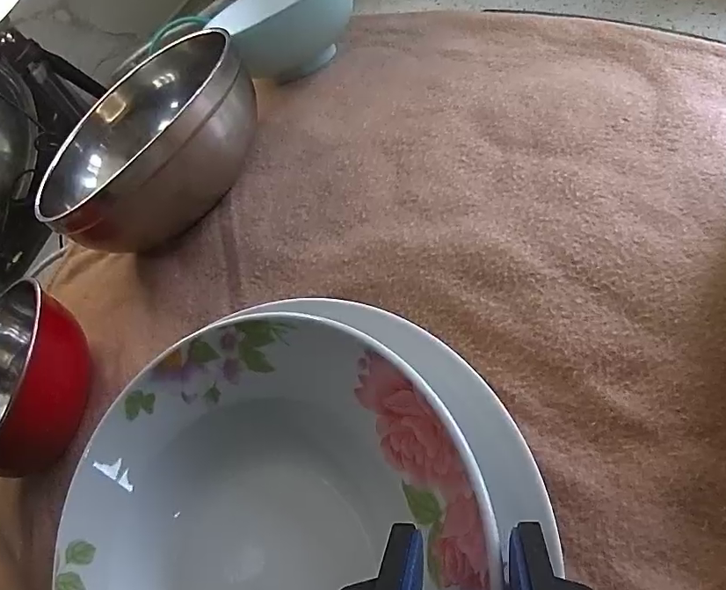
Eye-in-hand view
How far back from the lens is the spot at (454, 290)? Tell me briefly. Its depth is about 19.6 cm.
What's the distance from my viewpoint to the spot at (246, 45)? Tell me briefly. Estimated at 30.6 cm.
Measure the straight-line distance from the spot at (415, 92) to the spot at (246, 45). Tell me briefly. Somewhere around 11.3 cm.
Given the spot at (316, 323) and the spot at (12, 521), return the one closer to the camera. Tell me briefly. That's the spot at (316, 323).
How far do you reckon the spot at (12, 521) is from the spot at (610, 306)? Tell me briefly. Best guess: 34.7 cm.
